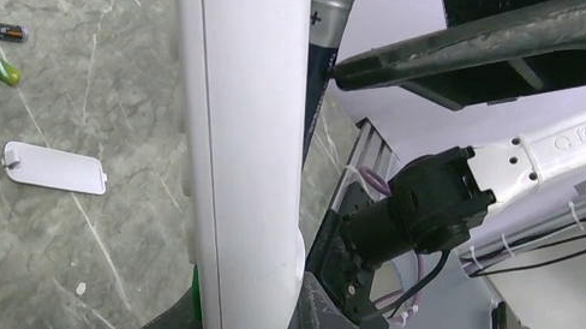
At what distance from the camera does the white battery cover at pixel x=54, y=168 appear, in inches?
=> 11.3 in
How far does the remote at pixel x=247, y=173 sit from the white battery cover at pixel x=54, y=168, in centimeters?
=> 25.5 cm
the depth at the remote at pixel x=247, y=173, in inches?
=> 2.8 in
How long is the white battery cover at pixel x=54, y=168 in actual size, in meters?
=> 0.063 m
